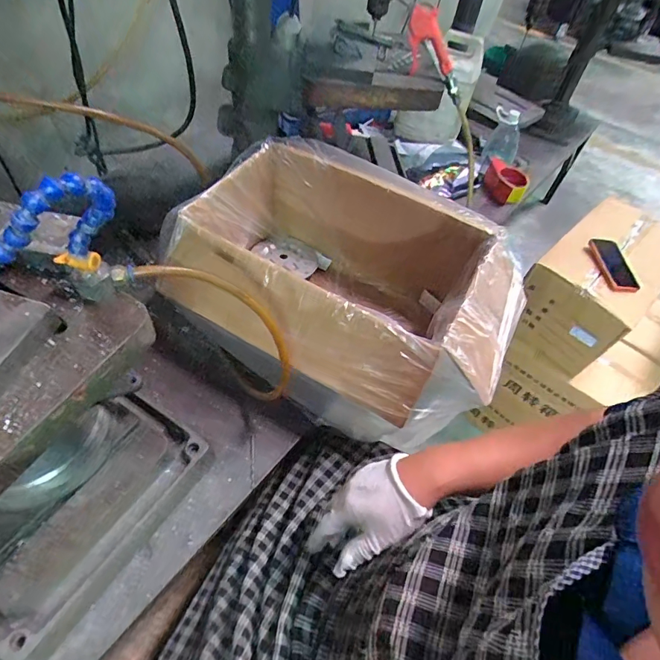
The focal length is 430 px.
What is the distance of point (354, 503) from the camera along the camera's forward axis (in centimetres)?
42.7

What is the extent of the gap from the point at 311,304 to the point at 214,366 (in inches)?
10.05

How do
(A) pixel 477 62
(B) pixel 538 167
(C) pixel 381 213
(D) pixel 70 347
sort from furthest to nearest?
(B) pixel 538 167 → (A) pixel 477 62 → (C) pixel 381 213 → (D) pixel 70 347

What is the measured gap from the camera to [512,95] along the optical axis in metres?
1.469

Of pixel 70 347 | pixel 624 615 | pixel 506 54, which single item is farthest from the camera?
pixel 506 54

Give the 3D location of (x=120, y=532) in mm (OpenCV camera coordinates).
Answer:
(-261, 253, 538)

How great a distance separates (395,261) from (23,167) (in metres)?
0.914

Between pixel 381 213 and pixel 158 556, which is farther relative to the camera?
pixel 381 213

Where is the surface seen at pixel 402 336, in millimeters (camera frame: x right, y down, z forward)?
(93, 8, 555)

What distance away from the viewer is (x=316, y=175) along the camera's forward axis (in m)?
0.786

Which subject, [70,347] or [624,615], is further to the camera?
[70,347]

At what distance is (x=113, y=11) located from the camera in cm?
101.1

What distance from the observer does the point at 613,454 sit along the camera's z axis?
0.249m

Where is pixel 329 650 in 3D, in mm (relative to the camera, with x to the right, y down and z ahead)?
(0, 283, 380)

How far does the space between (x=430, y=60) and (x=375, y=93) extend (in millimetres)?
132

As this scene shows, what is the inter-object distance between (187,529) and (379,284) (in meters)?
0.545

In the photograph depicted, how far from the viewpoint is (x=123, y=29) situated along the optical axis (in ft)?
3.437

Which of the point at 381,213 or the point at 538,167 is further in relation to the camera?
the point at 538,167

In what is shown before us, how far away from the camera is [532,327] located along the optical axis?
108.2cm

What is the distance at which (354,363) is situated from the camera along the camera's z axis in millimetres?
576

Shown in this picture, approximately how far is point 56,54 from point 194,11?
392 millimetres

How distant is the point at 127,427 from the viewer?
0.592 meters

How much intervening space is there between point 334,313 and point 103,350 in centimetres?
28.8
